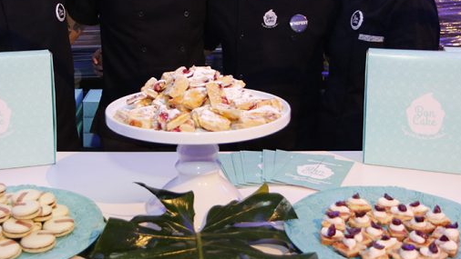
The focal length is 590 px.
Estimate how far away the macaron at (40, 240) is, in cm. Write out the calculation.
Edge pixels: (21, 246), (56, 237)
Actual span ~ 6.5 cm
Span in pixels = sqrt((56 - 21)**2 + (246 - 237)**2) = 36 px
Distance from the camera = focal length * actual span / span in pixels = 590 * 6.5 / 36 = 106.5 cm
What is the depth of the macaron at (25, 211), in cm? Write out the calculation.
Edge pixels: (11, 214), (41, 208)
Actual span ~ 5.8 cm
Span in pixels = sqrt((41 - 11)**2 + (214 - 208)**2) = 31 px
Distance from the camera = focal length * actual span / span in pixels = 590 * 5.8 / 31 = 110.4 cm
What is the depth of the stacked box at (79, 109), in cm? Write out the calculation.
Edge pixels: (80, 88), (80, 136)
Actual span ~ 29.2 cm
Span in pixels = 136 - 88 = 48 px
Distance from the camera = focal length * actual span / span in pixels = 590 * 29.2 / 48 = 358.9 cm
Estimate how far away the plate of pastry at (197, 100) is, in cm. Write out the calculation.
Edge pixels: (106, 107), (290, 108)
Actual span ~ 39.6 cm
Span in pixels = sqrt((290 - 106)**2 + (108 - 107)**2) = 184 px
Distance from the camera = focal length * actual span / span in pixels = 590 * 39.6 / 184 = 127.0 cm
